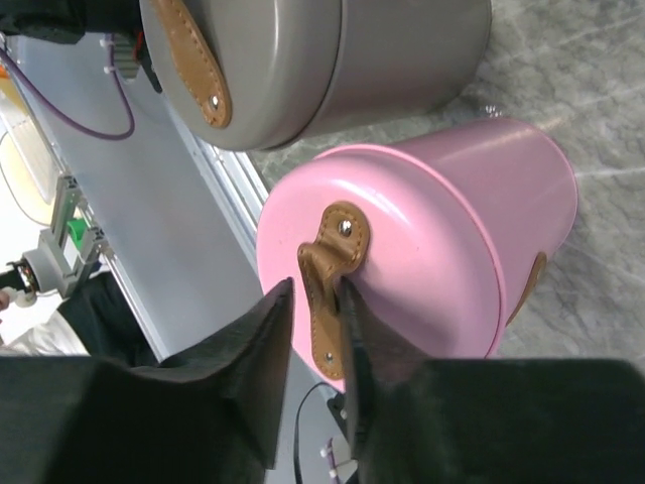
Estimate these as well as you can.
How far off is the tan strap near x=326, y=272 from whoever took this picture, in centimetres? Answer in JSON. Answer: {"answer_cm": 13}
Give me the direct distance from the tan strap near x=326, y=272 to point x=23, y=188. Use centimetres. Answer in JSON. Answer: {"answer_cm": 137}
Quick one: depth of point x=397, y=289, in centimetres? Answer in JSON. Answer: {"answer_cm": 13}
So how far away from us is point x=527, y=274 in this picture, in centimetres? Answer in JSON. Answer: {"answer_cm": 16}
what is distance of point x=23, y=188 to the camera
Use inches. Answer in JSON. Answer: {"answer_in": 45}
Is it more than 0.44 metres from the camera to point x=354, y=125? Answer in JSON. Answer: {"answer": false}
